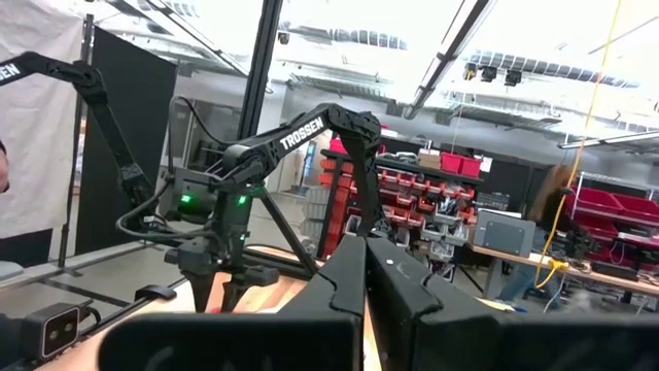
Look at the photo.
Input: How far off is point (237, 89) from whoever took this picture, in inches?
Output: It's roughly 182.9 inches from the lens.
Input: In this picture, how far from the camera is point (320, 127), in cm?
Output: Looks like 59.3 centimetres.
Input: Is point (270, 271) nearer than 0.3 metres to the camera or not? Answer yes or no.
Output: no
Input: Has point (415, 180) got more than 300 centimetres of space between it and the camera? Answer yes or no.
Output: no
